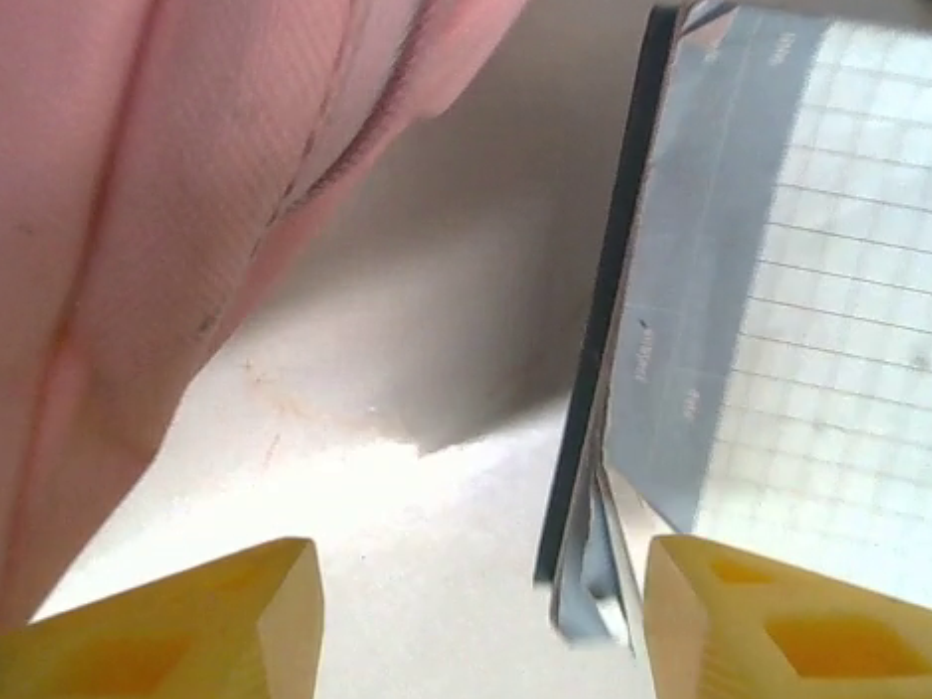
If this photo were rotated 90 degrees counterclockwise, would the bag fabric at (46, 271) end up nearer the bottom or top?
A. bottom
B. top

A. bottom

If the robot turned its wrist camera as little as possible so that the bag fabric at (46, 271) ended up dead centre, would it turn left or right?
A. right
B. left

B. left

